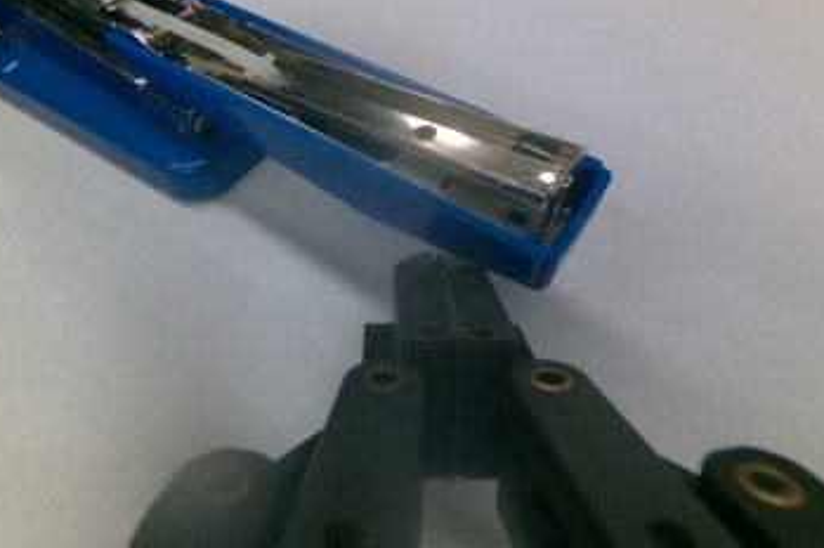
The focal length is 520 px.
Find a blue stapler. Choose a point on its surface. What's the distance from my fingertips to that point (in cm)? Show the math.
Where the fingertips would meet: at (429, 293), depth: about 11.2 cm
Blue stapler: at (182, 83), depth: about 11.3 cm
Forward = object depth - fingertip depth = 11.3 - 11.2 = 0.1 cm
Right of the fingertips: about -5.4 cm
Down from the fingertips: about -4.6 cm
Straight-line distance = sqrt(forward^2 + right^2 + down^2) = sqrt(0.1^2 + (-5.4)^2 + (-4.6)^2) = 7.1 cm
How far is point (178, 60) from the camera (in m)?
0.114
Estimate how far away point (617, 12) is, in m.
0.172
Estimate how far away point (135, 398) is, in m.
0.106
